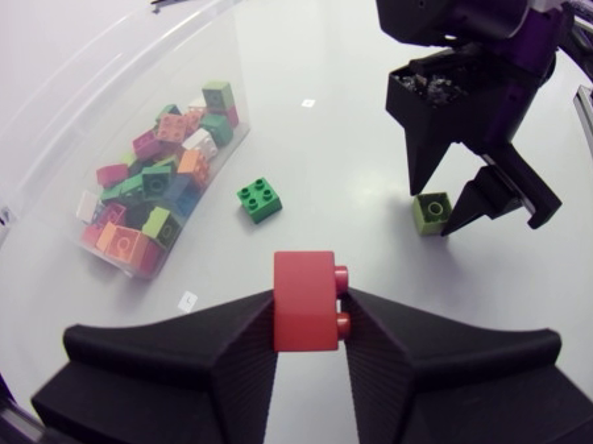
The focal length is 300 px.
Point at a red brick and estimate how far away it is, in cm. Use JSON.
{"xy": [305, 293], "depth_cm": 9.1}
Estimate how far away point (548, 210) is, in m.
0.145
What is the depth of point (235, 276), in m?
0.258
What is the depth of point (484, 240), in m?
0.247
